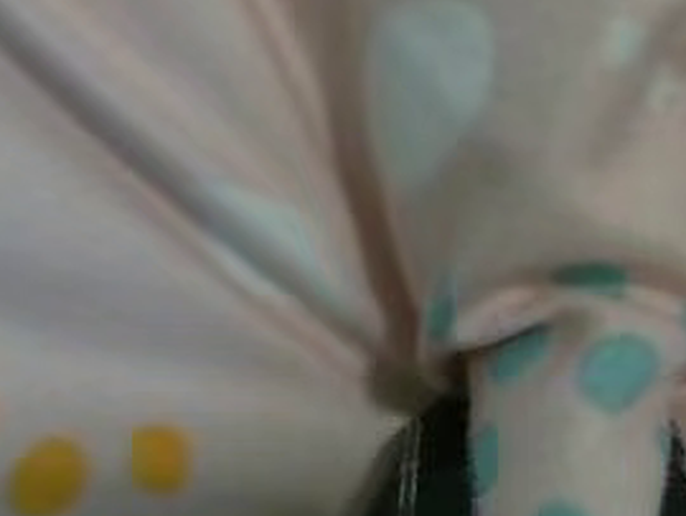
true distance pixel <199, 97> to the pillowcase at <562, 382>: 38 millimeters.
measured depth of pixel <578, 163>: 72 millimeters.
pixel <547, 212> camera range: 73 millimeters.
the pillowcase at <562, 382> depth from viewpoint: 72 millimeters.
